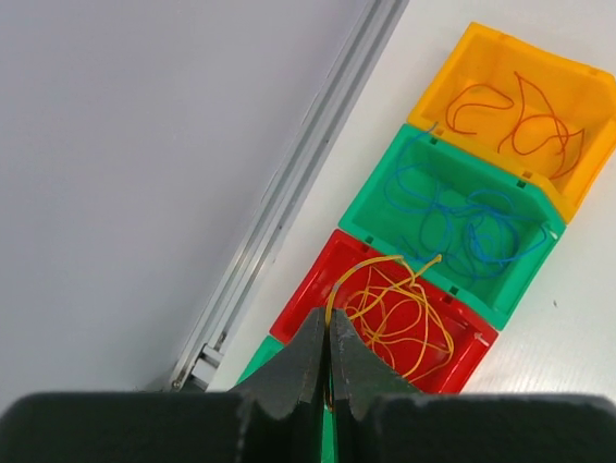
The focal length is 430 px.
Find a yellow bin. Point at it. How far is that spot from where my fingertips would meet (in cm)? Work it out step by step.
Where the fingertips would meet: at (327, 317), depth ≈ 14.9 cm
Yellow bin: at (541, 114), depth ≈ 44.7 cm
Forward = object depth - fingertip depth = 44.7 - 14.9 = 29.8 cm
Right of the fingertips ≈ 22.2 cm
Down from the fingertips ≈ -17.9 cm
Distance = √(forward² + right² + down²) = √(29.8² + 22.2² + (-17.9)²) = 41.2 cm
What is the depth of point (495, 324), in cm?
39.5
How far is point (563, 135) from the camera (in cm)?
44.0
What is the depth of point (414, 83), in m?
0.509
